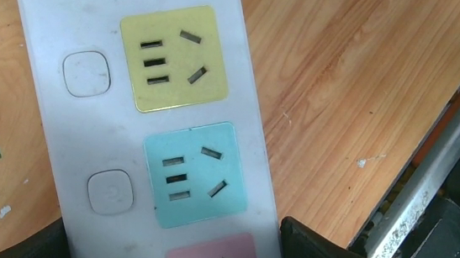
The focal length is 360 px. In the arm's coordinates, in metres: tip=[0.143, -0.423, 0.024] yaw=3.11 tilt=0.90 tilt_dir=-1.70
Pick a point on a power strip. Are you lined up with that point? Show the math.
Power strip: pixel (137, 35)
Spot straight below the gripper: (180, 223)
Offset right in the image ≈ -0.019 m
Offset up in the image ≈ 0.067 m
Image right, in the arm's axes = (cos(yaw), sin(yaw)) = (cos(3.11), sin(3.11)) = (-1.000, 0.032)
Image up, in the arm's axes = (-sin(yaw), cos(yaw)) = (-0.032, -1.000)
Move = offset right · image right + offset up · image up = -0.019 · (-1.000, 0.032) + 0.067 · (-0.032, -1.000) = (0.017, -0.068) m
Goal = tip + move = (0.143, -0.423) + (0.017, -0.068) = (0.160, -0.491) m
Length of the move = √(0.017² + (-0.068)²) = 0.070 m
Lined up (within 0.02 m)? 0.070 ≥ 0.02, so no
